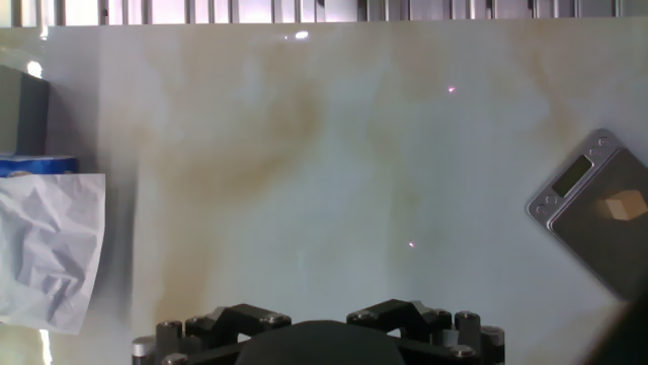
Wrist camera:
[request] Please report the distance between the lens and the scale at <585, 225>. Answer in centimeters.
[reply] 41.4 cm.
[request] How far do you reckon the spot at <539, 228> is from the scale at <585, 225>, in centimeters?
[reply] 3.8 cm.
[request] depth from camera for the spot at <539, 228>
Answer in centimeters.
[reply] 42.7 cm.
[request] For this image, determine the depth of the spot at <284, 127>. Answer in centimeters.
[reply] 42.2 cm.
